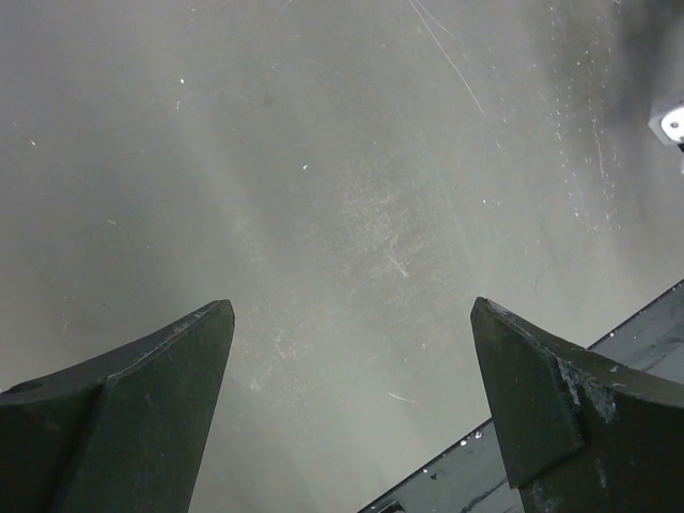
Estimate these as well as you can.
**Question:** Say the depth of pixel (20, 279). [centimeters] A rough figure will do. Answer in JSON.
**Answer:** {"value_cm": 27}

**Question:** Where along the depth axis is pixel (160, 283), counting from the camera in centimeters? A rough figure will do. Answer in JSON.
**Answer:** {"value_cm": 30}

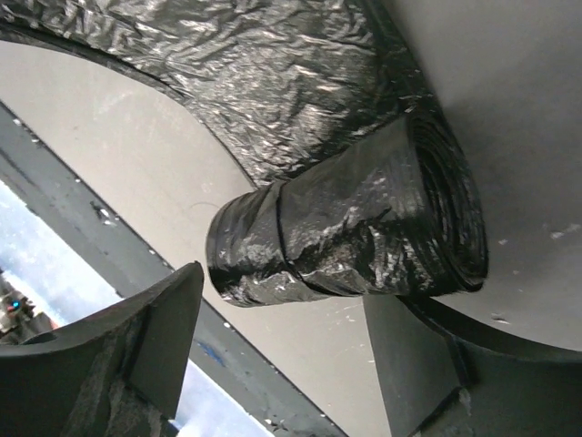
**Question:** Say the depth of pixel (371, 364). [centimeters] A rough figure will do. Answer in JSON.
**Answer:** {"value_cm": 19}

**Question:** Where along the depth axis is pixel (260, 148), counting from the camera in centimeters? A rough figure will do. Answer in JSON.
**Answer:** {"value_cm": 14}

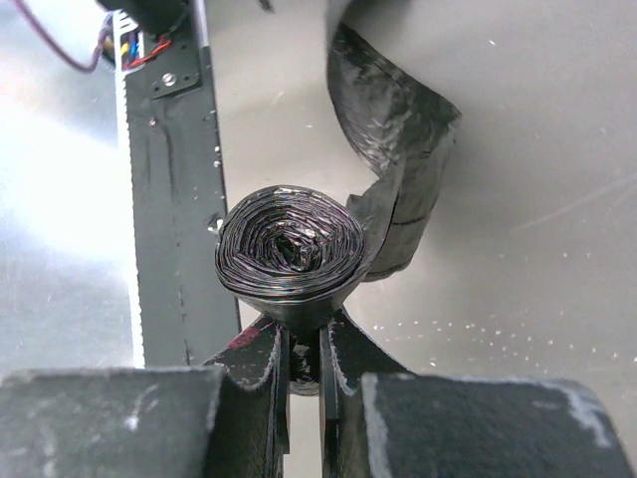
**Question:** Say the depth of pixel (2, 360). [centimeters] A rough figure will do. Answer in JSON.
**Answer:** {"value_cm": 47}

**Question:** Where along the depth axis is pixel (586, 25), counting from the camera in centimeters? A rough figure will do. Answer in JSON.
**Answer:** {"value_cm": 33}

